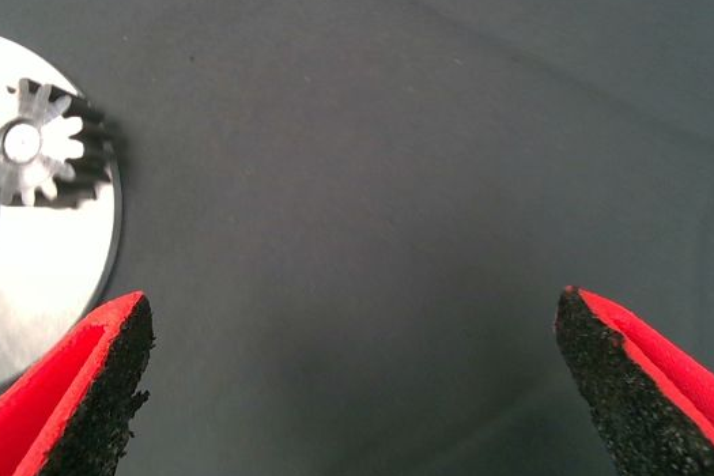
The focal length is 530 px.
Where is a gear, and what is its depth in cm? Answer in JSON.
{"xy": [42, 142], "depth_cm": 16.6}
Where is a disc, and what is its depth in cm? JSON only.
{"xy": [42, 268], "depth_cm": 18.5}
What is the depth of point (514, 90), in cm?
19.3
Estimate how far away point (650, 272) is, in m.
0.188
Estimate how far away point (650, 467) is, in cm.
7.1
